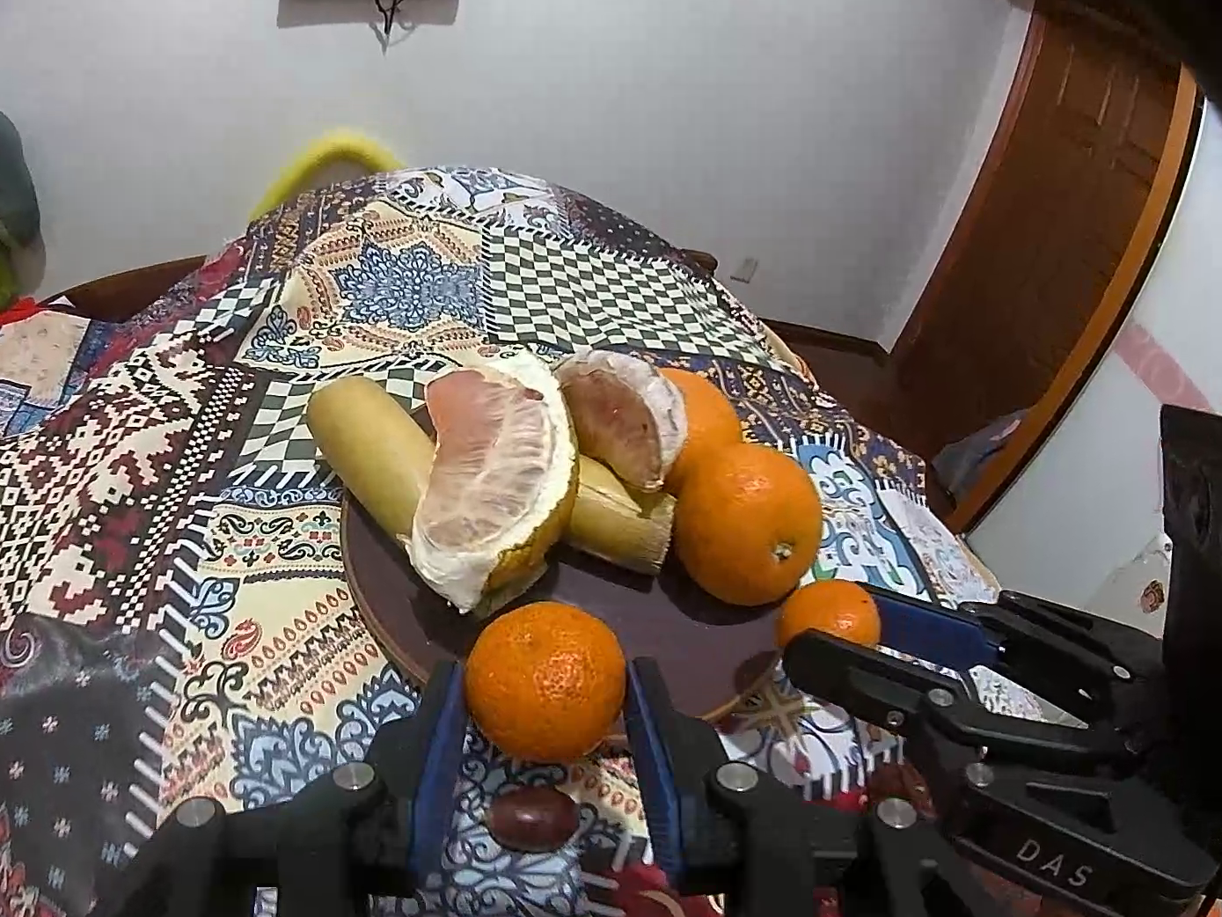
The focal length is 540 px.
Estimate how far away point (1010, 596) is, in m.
0.144
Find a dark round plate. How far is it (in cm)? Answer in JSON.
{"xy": [634, 629], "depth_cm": 20.8}
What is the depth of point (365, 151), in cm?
100.0
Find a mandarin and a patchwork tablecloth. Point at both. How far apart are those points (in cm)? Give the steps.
Mandarin: pixel (547, 683), depth ≈ 10.7 cm
Patchwork tablecloth: pixel (108, 498), depth ≈ 17.2 cm
Gap in the image plane ≈ 19.1 cm
Depth gap = 17.2 - 10.7 = 6.5 cm
Total distance = √(gap in the image plane² + depth gap²) = √(19.1² + 6.5²) = 20.2 cm
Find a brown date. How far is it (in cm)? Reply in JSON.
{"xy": [534, 821], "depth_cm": 13.8}
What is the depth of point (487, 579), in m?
0.153
